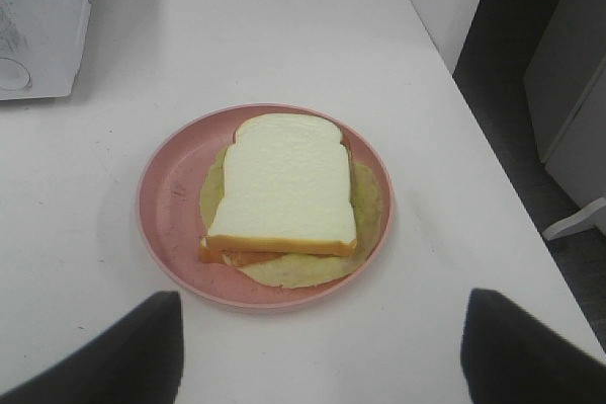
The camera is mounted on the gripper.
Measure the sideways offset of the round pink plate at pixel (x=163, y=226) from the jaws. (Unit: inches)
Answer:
4.9 inches left or so.
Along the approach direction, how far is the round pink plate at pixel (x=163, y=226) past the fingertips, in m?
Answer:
0.274 meters in the pointing direction.
